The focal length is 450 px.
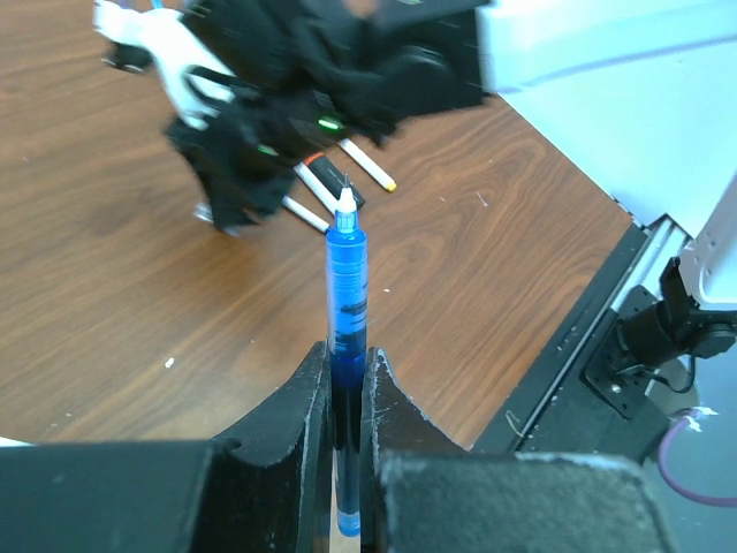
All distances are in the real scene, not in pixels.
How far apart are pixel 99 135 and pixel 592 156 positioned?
0.713m

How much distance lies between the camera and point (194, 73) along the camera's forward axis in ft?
0.969

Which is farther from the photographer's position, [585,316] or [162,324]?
[585,316]

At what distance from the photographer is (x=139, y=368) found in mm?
345

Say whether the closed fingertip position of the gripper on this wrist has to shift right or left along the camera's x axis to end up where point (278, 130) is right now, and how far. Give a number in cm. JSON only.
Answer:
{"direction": "left", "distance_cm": 5.4}

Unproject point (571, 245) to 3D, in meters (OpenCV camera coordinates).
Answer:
(0.267, -0.047, 0.608)

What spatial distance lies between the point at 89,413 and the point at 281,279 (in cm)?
18.5

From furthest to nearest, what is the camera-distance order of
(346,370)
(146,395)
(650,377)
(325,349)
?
(650,377), (146,395), (325,349), (346,370)

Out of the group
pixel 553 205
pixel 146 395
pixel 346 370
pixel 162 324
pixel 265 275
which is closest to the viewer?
pixel 346 370

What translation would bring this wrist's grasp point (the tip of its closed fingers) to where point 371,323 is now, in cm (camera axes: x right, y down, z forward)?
(0.4, 1.7, 28.9)

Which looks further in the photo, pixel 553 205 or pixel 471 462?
pixel 553 205

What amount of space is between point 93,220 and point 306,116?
24.4 cm

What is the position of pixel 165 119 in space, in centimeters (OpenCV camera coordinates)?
(-22.3, -17.0, 47.1)

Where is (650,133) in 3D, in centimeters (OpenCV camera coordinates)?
(41.8, -22.4, 67.7)

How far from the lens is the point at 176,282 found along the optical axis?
389 mm

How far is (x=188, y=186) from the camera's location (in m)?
0.441

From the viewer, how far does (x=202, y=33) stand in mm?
237

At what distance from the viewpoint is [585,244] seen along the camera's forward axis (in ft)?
2.041

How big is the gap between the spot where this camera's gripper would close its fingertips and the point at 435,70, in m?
0.154

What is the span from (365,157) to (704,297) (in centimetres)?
37.7

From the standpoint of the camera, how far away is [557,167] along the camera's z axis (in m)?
0.692

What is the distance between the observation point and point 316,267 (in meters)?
0.447

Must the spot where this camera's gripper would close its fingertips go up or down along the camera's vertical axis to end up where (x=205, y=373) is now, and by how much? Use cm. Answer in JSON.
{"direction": "down", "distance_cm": 5.1}

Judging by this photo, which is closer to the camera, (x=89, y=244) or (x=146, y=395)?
(x=146, y=395)

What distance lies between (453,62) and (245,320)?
0.271 m

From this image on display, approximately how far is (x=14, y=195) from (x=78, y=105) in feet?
0.401

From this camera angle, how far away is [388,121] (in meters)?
0.251
